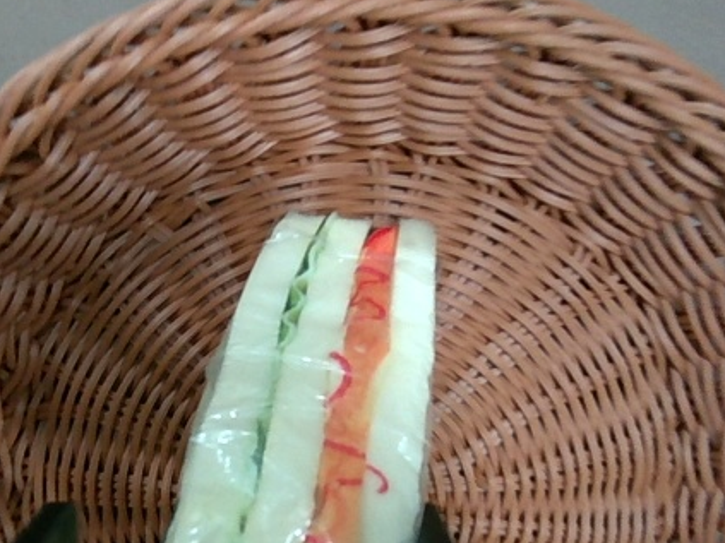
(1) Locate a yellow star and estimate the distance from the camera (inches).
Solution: no yellow star in this image
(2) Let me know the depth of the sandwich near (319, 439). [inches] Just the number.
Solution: 5.6
